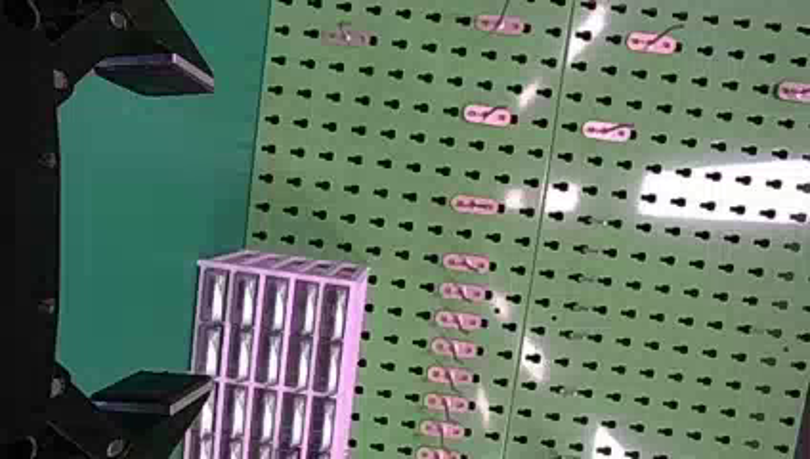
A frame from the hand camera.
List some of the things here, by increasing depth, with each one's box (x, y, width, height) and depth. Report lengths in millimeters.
1. pink hook plate: [627, 33, 51, 22]; 666 mm
2. pink hook plate: [476, 15, 51, 21]; 672 mm
3. pink hook plate: [583, 120, 51, 23]; 676 mm
4. pink hook plate: [323, 29, 53, 17]; 683 mm
5. pink hook plate: [464, 105, 50, 23]; 685 mm
6. green metal pegboard: [248, 0, 562, 459]; 686 mm
7. pink hook plate: [451, 195, 50, 21]; 697 mm
8. pink hook plate: [443, 254, 48, 19]; 701 mm
9. pink hook plate: [439, 283, 48, 19]; 704 mm
10. pink hook plate: [436, 312, 49, 19]; 708 mm
11. pink hook plate: [432, 339, 48, 21]; 712 mm
12. pink hook plate: [428, 367, 46, 19]; 715 mm
13. pink hook plate: [424, 394, 46, 19]; 717 mm
14. pink hook plate: [420, 421, 44, 19]; 722 mm

